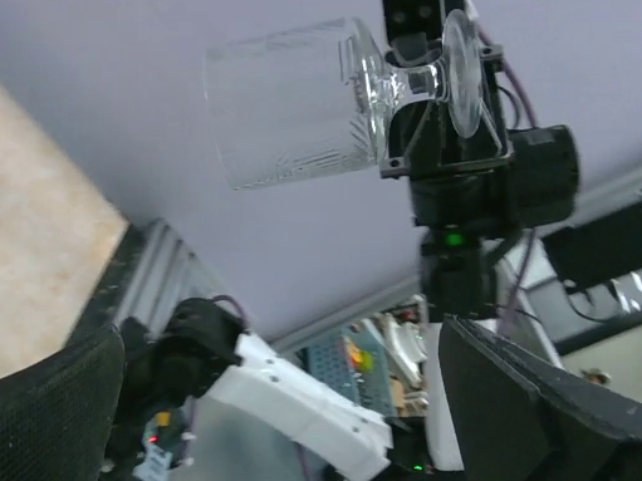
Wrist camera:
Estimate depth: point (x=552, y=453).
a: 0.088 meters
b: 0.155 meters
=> a
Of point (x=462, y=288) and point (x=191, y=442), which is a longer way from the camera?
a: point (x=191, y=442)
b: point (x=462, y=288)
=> a
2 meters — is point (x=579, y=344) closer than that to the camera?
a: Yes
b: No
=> b
